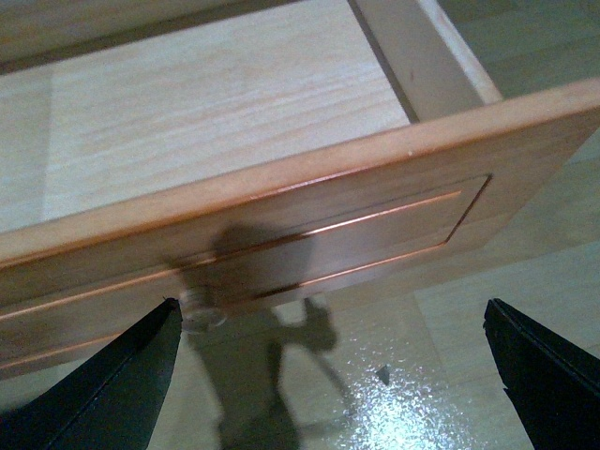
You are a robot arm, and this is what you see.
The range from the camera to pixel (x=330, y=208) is 0.132 m.
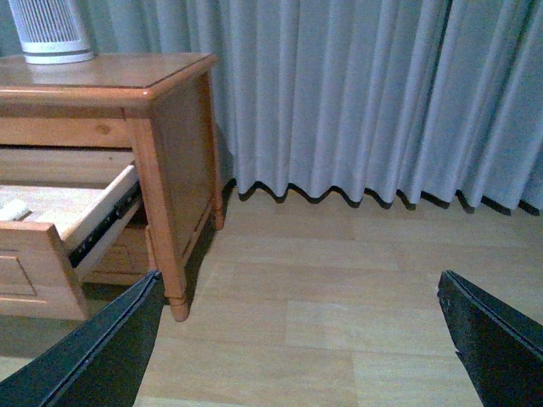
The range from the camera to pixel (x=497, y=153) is 1.065 m.
